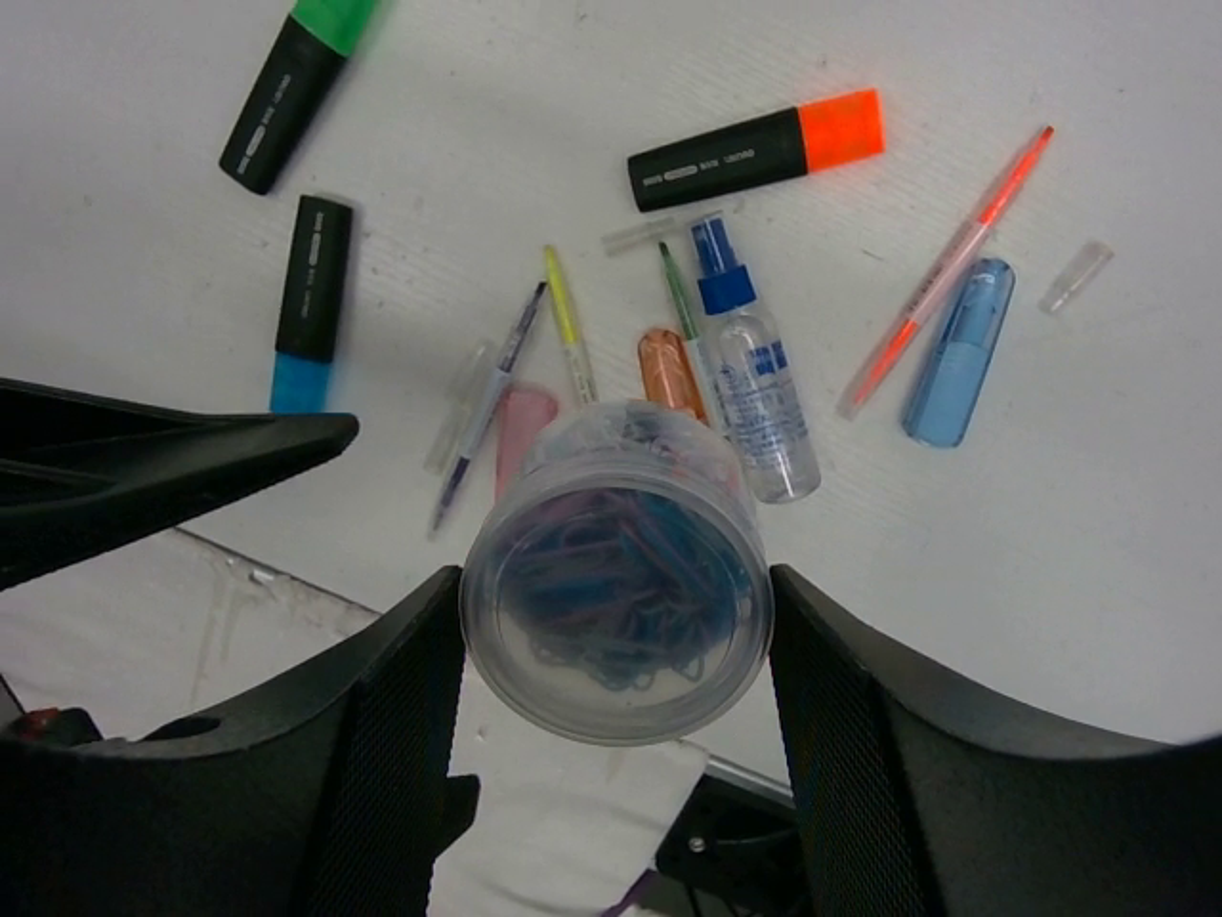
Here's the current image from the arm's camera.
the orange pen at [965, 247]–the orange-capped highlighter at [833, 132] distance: 3 inches
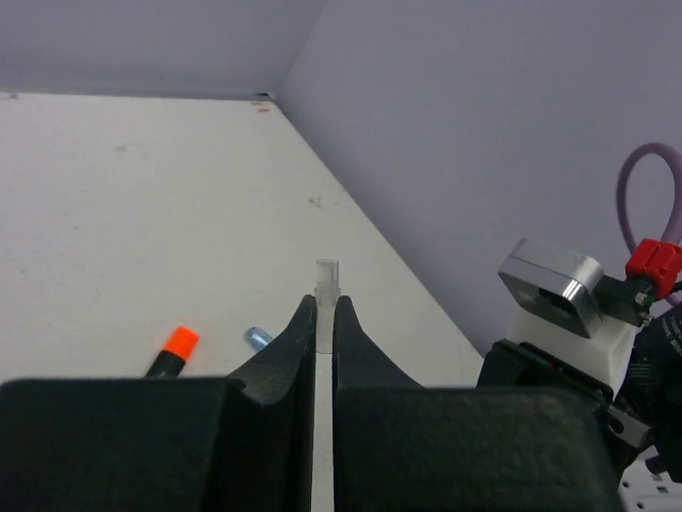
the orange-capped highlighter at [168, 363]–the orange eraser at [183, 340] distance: 1 inch
